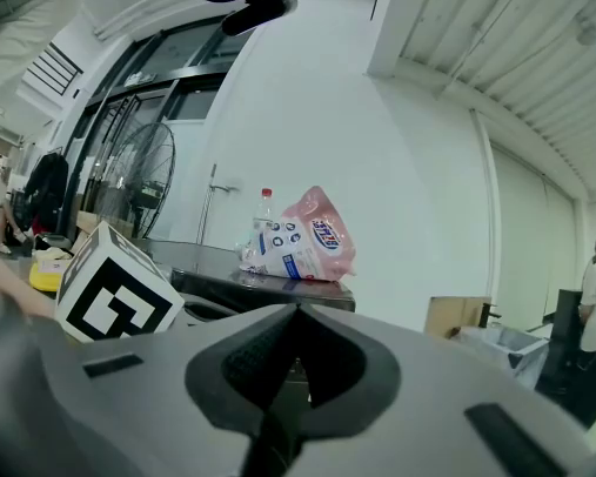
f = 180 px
How much is the distance from the surface at (421, 187) to the surface at (407, 166)?
approx. 6.7 in

Which one is less deep in the scene, the surface at (180, 103) or the surface at (288, 148)?
the surface at (288, 148)

Camera-to-surface at (223, 169) range?
approx. 40.8 in

How far back from the lens is the surface at (414, 226)?
approx. 38.9 in

Not the pixel distance, the real one: how far is the surface at (404, 145) from the surface at (180, 103)?
approx. 96.2 in

